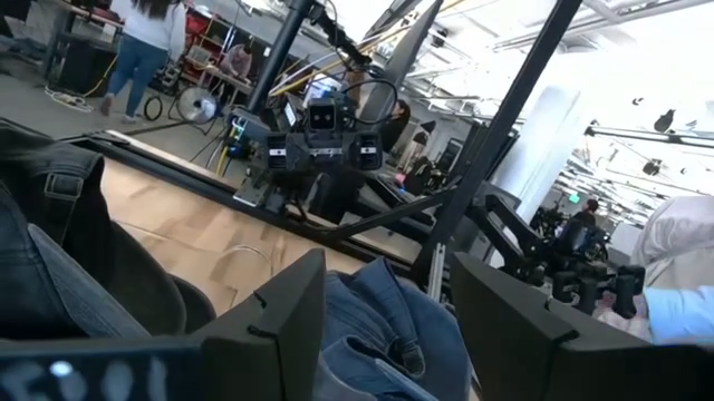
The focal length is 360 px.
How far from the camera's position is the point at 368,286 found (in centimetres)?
37.1

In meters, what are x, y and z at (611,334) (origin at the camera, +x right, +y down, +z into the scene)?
(0.043, 0.023, 0.061)

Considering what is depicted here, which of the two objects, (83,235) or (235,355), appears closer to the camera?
(235,355)

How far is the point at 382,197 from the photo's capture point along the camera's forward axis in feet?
3.003

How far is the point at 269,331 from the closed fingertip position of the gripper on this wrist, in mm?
56

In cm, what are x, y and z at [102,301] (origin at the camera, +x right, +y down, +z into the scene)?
(-14.7, 5.6, 20.3)

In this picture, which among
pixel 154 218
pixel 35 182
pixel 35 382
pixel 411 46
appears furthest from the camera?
pixel 411 46

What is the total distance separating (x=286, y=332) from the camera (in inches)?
2.49

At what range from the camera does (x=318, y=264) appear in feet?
0.304

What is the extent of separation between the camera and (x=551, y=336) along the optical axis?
0.200 ft

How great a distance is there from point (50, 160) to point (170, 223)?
1.026ft

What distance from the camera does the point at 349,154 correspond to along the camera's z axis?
0.610m

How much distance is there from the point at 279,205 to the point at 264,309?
68.1 cm

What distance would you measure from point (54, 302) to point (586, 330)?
263 millimetres

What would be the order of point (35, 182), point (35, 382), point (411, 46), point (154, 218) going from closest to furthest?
point (35, 382)
point (35, 182)
point (154, 218)
point (411, 46)

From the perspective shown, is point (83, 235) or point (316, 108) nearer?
point (83, 235)

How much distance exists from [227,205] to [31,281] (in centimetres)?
53.6

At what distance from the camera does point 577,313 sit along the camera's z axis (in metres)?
0.069

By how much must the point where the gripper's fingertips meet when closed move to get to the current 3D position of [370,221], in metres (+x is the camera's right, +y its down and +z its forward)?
(0.011, 0.016, 0.613)

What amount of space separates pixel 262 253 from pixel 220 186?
0.225 meters

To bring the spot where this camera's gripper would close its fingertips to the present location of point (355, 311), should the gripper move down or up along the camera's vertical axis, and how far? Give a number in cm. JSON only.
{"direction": "down", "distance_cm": 8.3}

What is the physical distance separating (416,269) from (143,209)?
474 mm

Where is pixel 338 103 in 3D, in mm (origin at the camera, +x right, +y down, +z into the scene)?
(-37, -173, 621)

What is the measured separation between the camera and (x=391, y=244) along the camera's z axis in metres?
0.802

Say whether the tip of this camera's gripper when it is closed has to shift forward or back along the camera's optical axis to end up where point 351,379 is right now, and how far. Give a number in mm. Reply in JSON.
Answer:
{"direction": "forward", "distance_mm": 160}

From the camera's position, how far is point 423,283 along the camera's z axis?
673 mm
